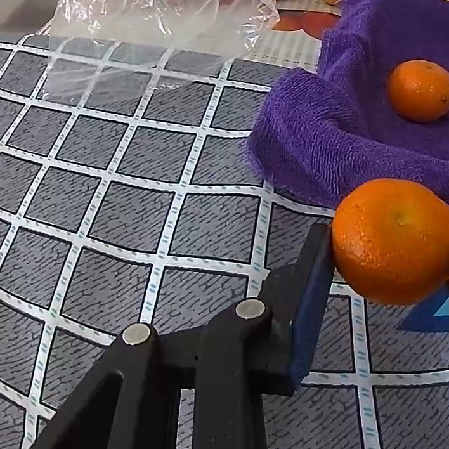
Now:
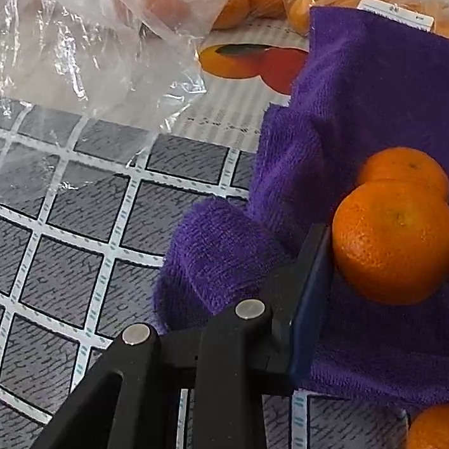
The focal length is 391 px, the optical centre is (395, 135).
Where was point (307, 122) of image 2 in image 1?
[354, 38]
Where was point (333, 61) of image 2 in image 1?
[364, 11]
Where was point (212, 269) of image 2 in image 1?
[304, 105]
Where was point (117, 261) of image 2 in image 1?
[208, 137]
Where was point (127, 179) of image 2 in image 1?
[212, 86]
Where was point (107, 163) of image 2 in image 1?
[194, 76]
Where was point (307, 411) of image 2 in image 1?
hidden
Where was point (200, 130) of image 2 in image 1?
[264, 59]
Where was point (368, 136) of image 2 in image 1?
[392, 61]
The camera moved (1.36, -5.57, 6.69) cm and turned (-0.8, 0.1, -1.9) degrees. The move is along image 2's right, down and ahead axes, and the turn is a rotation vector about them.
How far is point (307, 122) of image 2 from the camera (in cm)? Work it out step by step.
Match in image 1: (354, 38)
Lens distortion: small
Corrected for the turn = (354, 38) rotated by (0.8, -0.1, 1.9) degrees = (357, 31)
Shift in y = 31 - 122 = -91 px
Pixels from centre = 31 - 135 = -104 px
Depth = (focal length * move down - pixels from centre * move ahead) / shift = (391 * (-5.57) - (-104) * 6.69) / (-91) = (-2177.87 - (-695.76)) / (-91) = -1482.11 / (-91) = 16.3 cm
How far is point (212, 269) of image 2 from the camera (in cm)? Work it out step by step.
Match in image 1: (304, 105)
Lens distortion: too large to triangulate
Depth by eye: about 10.0 cm
